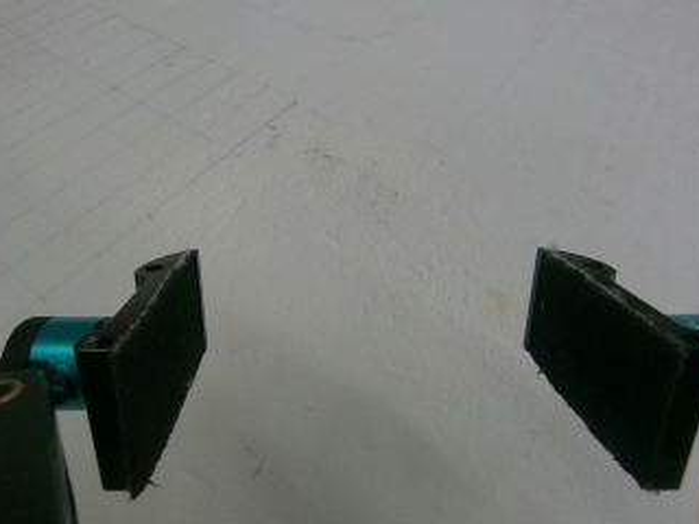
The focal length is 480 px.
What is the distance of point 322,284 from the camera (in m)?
0.167

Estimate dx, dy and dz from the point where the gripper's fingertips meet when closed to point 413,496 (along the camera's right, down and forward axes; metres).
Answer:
(0.017, 0.055, 0.016)

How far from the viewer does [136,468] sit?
2.66 inches

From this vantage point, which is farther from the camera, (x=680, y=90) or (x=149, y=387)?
(x=680, y=90)

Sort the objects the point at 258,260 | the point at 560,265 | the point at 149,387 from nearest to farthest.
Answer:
the point at 149,387, the point at 560,265, the point at 258,260

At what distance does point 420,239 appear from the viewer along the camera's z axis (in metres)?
0.184

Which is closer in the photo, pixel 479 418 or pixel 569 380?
pixel 569 380

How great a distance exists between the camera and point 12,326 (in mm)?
144

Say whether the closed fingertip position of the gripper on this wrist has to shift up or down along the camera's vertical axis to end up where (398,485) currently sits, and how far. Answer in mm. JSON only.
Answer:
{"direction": "down", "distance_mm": 52}

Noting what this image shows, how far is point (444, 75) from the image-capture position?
25.3cm

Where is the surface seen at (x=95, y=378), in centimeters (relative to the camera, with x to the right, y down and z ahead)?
(-3.5, 1.6, 6.2)

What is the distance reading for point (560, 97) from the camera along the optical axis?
250 mm

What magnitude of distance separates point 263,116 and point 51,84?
0.360 feet

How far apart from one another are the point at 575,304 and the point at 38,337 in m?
0.093

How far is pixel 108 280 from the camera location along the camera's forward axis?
15.9cm

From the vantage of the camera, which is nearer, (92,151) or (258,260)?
(258,260)

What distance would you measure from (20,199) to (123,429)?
0.158 m

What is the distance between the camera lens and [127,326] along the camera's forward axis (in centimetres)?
6.8

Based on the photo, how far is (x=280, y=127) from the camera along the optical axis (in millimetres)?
217

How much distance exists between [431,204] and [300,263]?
61 mm

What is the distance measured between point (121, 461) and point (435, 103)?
0.709ft

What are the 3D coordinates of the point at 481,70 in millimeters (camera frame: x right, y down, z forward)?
(70, -102, 258)

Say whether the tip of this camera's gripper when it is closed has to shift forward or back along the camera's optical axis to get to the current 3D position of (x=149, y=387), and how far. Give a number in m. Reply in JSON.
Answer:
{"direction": "back", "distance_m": 0.040}

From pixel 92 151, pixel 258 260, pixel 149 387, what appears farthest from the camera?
pixel 92 151

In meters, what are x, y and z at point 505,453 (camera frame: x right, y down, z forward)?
(0.044, 0.055, 0.138)

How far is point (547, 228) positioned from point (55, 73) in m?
0.245

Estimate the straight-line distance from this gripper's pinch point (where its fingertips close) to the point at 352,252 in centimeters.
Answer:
6.5
